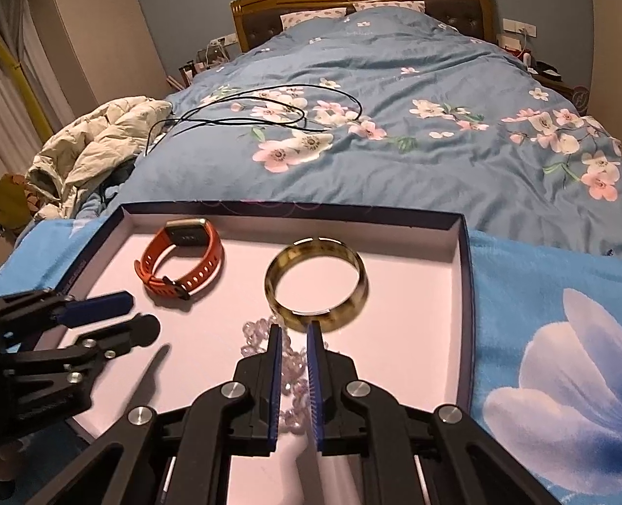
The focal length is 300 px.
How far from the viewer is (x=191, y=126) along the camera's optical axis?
0.54 m

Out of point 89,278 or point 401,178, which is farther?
point 401,178

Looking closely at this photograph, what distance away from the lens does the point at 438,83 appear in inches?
28.44

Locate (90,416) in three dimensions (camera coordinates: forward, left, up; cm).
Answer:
(13.9, 14.7, -11.1)

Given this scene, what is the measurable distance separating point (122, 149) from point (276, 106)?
1.474 feet

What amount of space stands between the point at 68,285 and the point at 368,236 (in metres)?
0.25

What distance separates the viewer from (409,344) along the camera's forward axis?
0.15 metres

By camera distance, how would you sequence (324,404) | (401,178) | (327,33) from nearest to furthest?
(324,404)
(401,178)
(327,33)

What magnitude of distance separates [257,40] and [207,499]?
240.7cm

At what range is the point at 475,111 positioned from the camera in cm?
58.3

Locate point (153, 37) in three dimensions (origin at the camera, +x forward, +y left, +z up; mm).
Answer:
(1979, 1431, 2042)

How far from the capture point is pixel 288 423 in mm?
130

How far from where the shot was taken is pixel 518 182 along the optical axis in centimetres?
38.4

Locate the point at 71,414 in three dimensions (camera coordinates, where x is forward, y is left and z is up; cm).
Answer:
(8.3, 10.2, -7.0)

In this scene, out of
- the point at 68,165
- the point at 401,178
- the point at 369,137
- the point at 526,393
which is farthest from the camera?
the point at 68,165

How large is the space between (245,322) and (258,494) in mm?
101

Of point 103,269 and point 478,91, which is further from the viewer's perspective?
point 478,91

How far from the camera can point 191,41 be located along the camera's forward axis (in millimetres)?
1987

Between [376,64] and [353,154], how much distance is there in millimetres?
588

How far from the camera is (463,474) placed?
0.139ft

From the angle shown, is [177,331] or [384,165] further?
[384,165]

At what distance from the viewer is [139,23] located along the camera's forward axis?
1.78 meters

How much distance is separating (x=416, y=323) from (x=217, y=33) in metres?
2.67
